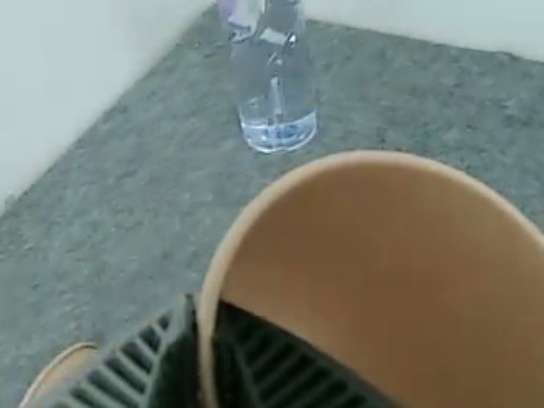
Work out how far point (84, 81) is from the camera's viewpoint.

I'd estimate 25.2 in.

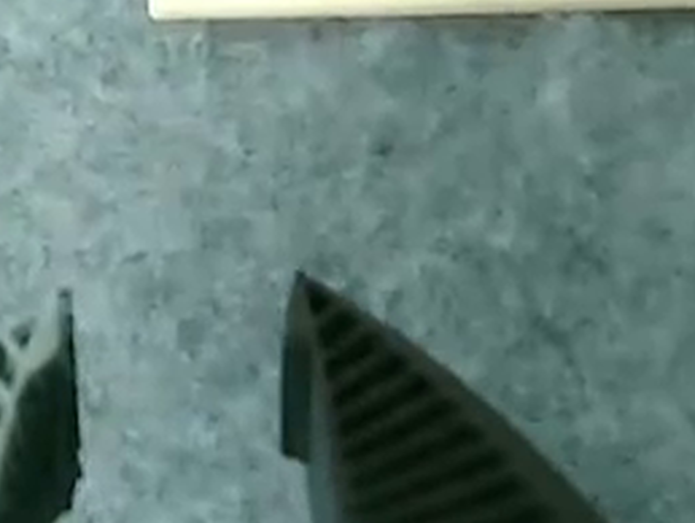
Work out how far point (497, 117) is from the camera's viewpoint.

I'd estimate 6.5 in.

